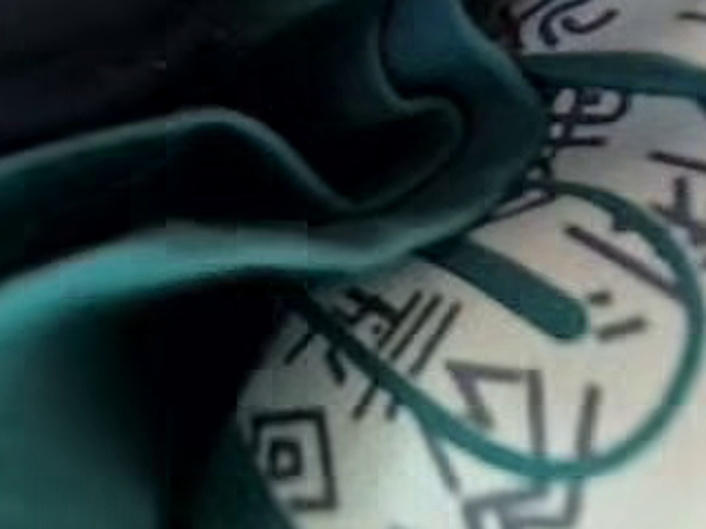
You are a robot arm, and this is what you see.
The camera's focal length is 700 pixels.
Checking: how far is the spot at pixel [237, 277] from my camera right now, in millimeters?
75 millimeters
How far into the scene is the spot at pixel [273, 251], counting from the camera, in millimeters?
72 millimeters
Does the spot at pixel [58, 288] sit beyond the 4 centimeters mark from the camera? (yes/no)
yes
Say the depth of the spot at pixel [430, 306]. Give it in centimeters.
7.2 centimeters
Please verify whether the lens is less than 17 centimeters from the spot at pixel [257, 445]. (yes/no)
yes
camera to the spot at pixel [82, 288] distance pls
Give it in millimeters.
95 millimeters
